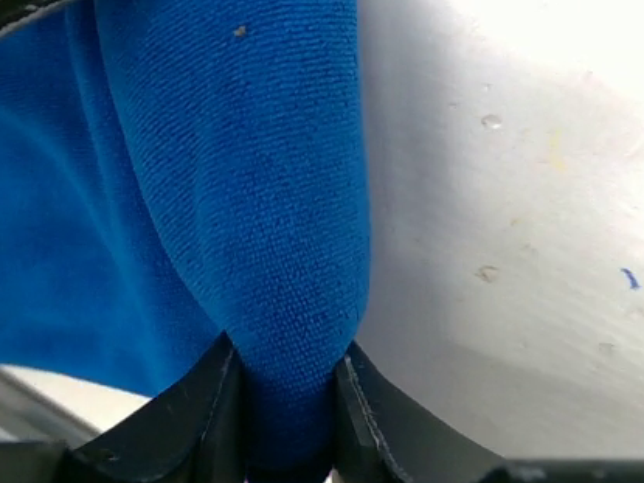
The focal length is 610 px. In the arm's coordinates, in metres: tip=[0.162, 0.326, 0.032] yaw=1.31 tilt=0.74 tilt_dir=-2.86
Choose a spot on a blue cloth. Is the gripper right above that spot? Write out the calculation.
Blue cloth: at (124, 184)
Spot straight below the gripper: (327, 314)
Gap right in the picture ≈ -0.047 m
Gap up in the picture ≈ 0.037 m
Picture right, in the arm's axes = (cos(yaw), sin(yaw)) = (cos(1.31), sin(1.31)) = (0.258, 0.966)
Picture up, in the arm's axes = (-sin(yaw), cos(yaw)) = (-0.966, 0.258)
Move = gap right * picture right + gap up * picture up = -0.047 * (0.258, 0.966) + 0.037 * (-0.966, 0.258) = (-0.048, -0.036) m
Target = tip + move = (0.162, 0.326) + (-0.048, -0.036) = (0.114, 0.290) m
Distance to move = sqrt((-0.048)^2 + (-0.036)^2) = 0.060 m
Lined up (within 0.02 m)? 0.060 >= 0.02, so no
